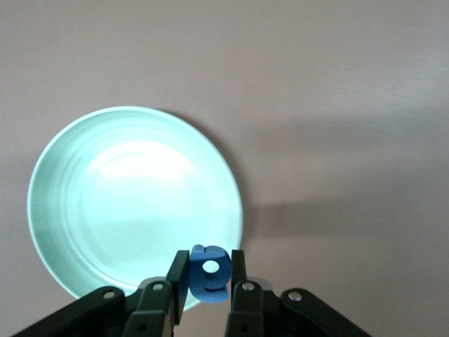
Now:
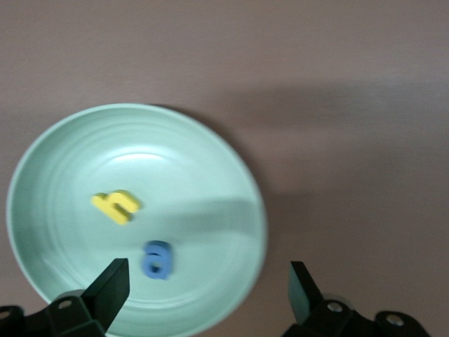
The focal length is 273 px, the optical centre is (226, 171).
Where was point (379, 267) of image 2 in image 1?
[356, 246]
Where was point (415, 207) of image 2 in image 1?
[381, 187]
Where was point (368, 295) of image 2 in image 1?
[348, 275]
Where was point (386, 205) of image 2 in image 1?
[354, 186]
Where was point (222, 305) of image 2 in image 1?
hidden
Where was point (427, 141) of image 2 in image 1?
[383, 126]
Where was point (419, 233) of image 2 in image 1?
[389, 211]
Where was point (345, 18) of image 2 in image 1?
[298, 28]
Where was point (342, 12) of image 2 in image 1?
[294, 24]
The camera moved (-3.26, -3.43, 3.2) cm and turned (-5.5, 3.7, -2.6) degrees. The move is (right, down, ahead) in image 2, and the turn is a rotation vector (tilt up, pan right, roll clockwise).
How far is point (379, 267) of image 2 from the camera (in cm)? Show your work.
In image 1: (356, 246)
Lens distortion: small
Without the rotation = (356, 246) rotated by (5.5, -3.7, 2.6) degrees = (330, 222)
Parallax in x = 330 - 379 = -49 px
Pixels from centre = 330 - 226 = 104 px
Depth = (focal length * move right - pixels from centre * move ahead) / parallax = (273 * (-3.26) - 104 * 3.2) / (-49) = (-889.98 - 332.8) / (-49) = -1222.78 / (-49) = 25.0 cm
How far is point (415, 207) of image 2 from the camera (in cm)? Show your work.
In image 1: (381, 187)
Lens distortion: small
Without the rotation = (381, 187) rotated by (5.5, -3.7, 2.6) degrees = (358, 167)
Parallax in x = 358 - 415 = -57 px
Pixels from centre = 358 - 226 = 132 px
Depth = (focal length * move right - pixels from centre * move ahead) / parallax = (273 * (-3.26) - 132 * 3.2) / (-57) = (-889.98 - 422.4) / (-57) = -1312.38 / (-57) = 23.0 cm
